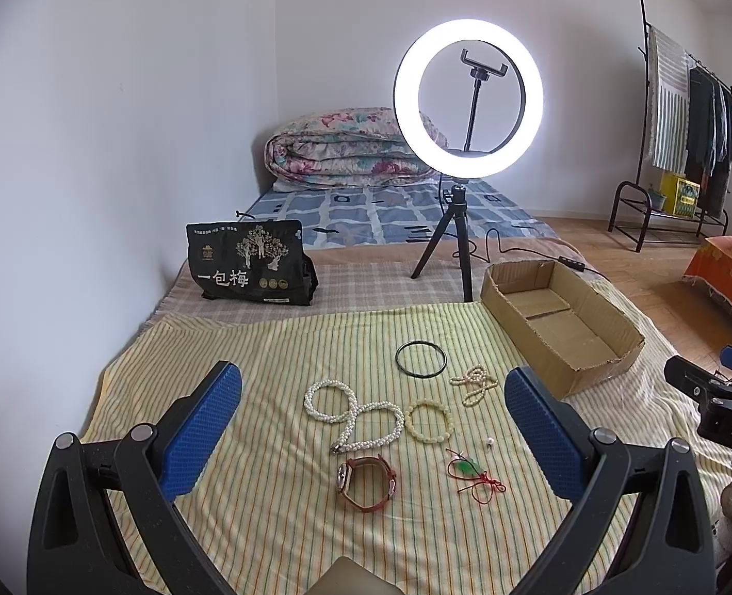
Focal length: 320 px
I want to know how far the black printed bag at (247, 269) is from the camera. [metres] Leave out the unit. 0.521
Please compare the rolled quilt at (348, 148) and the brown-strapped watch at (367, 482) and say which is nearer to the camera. brown-strapped watch
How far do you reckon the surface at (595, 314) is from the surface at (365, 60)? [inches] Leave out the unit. 63.3
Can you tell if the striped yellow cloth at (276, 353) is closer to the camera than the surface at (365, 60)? Yep
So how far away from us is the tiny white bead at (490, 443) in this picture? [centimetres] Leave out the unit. 30.5
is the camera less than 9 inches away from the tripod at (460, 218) Nope
